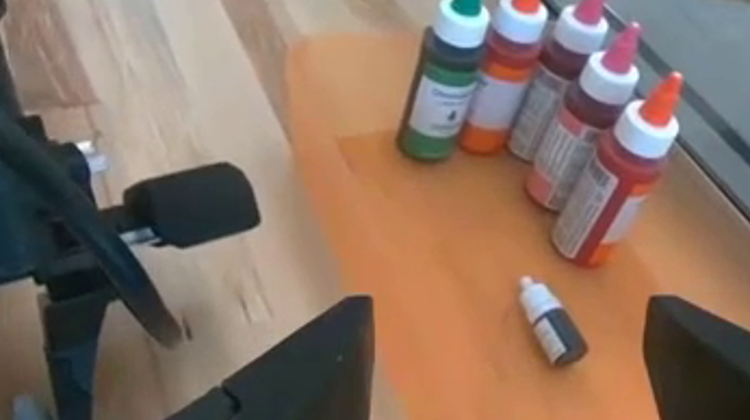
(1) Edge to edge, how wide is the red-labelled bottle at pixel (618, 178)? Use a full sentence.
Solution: The physical width of the red-labelled bottle at pixel (618, 178) comes out to 3.3 centimetres.
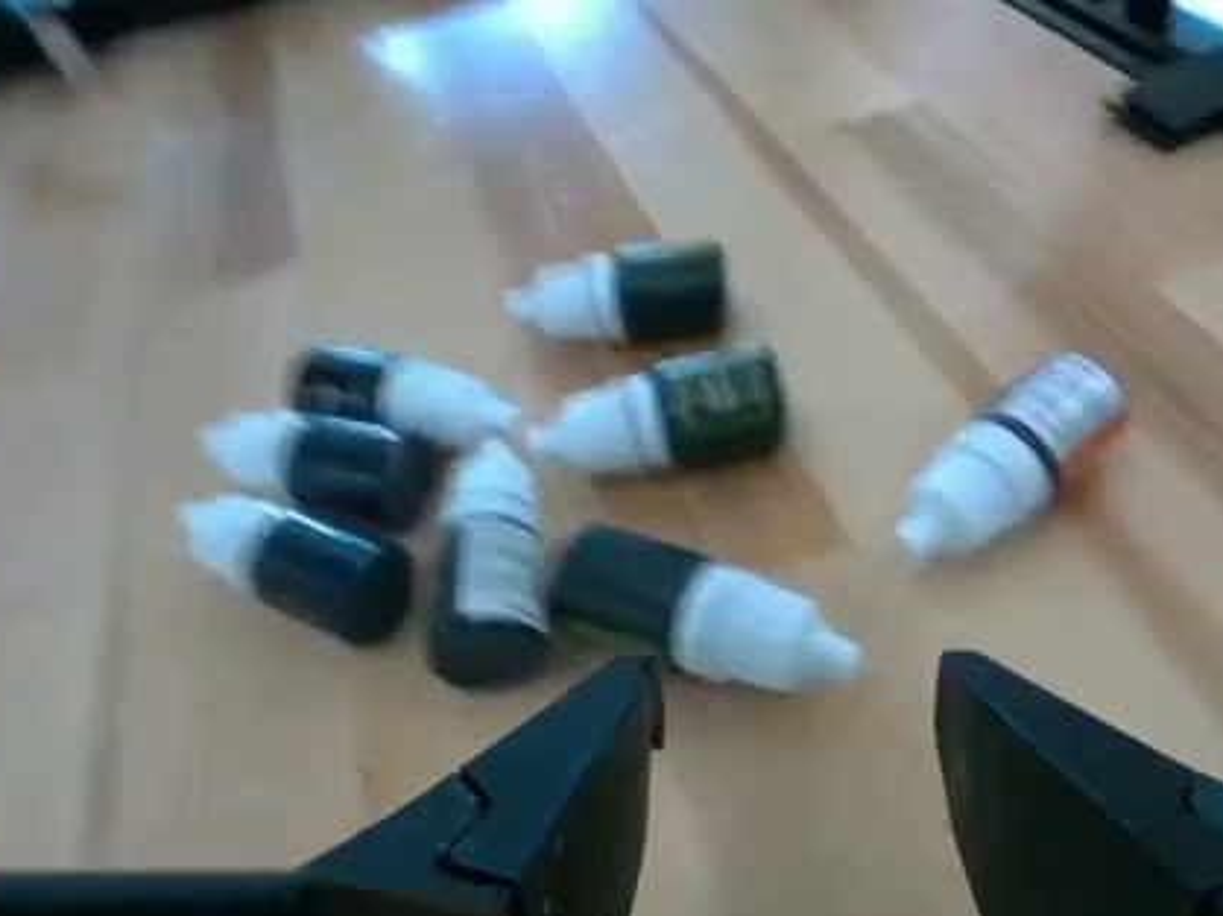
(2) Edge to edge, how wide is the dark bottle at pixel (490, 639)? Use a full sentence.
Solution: The physical width of the dark bottle at pixel (490, 639) comes out to 1.6 centimetres.
